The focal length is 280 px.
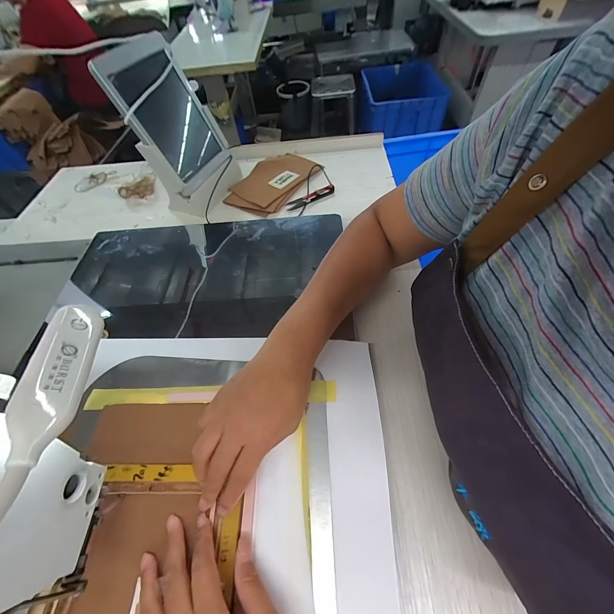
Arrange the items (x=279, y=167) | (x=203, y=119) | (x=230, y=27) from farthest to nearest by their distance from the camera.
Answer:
1. (x=230, y=27)
2. (x=279, y=167)
3. (x=203, y=119)

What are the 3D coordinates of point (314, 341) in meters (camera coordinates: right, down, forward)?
(0.007, 0.034, 0.286)

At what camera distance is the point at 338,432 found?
0.997 feet

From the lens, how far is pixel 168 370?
355 mm

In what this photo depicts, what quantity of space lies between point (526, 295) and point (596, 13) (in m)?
2.208

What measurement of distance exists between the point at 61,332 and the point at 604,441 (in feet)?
1.067

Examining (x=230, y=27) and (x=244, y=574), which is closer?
(x=244, y=574)

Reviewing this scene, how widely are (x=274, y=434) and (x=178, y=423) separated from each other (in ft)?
0.456

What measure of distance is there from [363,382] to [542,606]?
194 millimetres

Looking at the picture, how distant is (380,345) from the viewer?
367mm

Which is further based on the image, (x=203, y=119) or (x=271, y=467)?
(x=203, y=119)

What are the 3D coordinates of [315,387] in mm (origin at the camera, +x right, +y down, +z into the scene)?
(9, 92, 326)

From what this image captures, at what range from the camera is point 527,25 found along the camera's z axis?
1.373m

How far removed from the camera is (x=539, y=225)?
0.666 feet

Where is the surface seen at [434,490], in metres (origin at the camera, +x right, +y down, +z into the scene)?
(0.124, 0.178, 0.278)

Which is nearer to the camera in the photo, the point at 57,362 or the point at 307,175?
the point at 57,362

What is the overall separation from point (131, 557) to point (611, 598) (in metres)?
0.341

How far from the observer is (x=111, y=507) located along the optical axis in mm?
261

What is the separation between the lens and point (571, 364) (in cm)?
17.7

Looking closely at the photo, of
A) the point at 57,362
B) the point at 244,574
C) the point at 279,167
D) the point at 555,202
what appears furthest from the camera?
the point at 279,167

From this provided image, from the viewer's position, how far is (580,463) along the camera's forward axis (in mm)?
164

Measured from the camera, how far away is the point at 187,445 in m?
0.305

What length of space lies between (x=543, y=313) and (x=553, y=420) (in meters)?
0.067
